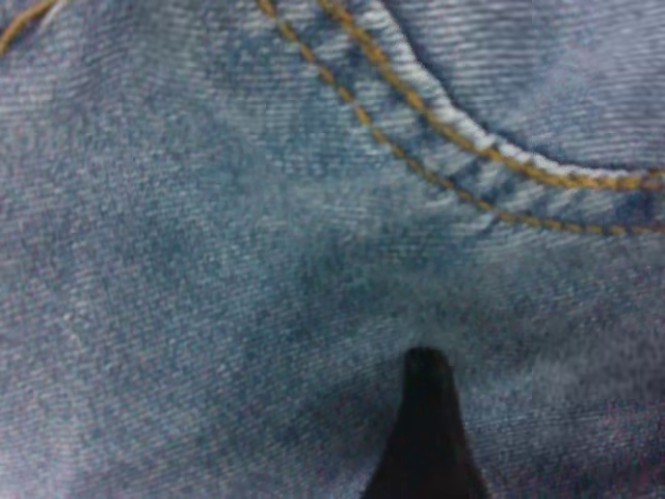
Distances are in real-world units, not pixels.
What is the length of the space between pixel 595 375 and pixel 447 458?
1.76 inches

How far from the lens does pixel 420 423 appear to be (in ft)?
0.321

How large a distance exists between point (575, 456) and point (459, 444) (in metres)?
0.038

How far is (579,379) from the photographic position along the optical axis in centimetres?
11.8

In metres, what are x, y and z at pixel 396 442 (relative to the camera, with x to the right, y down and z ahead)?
(0.008, 0.027, 0.093)

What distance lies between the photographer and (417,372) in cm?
11.6

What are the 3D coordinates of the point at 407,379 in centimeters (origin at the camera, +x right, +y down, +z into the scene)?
(1.2, 2.3, 11.6)

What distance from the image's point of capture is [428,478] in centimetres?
8.3

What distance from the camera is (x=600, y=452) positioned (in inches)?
4.66

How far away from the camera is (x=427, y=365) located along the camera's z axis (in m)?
0.116

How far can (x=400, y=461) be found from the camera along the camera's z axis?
0.288 ft

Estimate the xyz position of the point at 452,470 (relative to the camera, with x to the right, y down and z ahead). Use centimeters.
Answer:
(1.5, 2.8, 8.5)

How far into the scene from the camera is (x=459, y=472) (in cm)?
8.4

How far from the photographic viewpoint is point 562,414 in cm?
11.8
